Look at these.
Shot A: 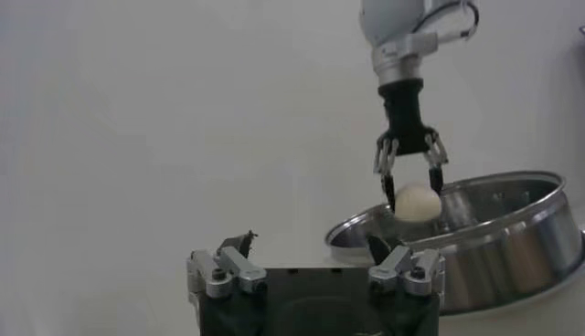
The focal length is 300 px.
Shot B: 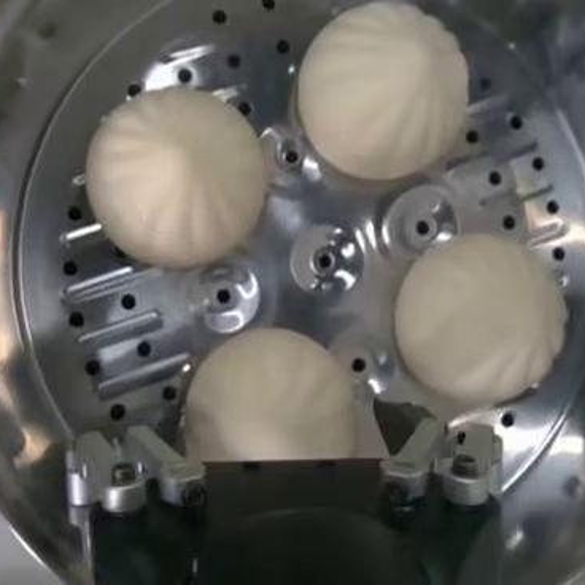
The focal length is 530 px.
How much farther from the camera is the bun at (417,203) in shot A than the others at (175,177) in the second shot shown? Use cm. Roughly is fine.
23 centimetres
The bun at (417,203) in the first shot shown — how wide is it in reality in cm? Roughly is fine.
6 centimetres
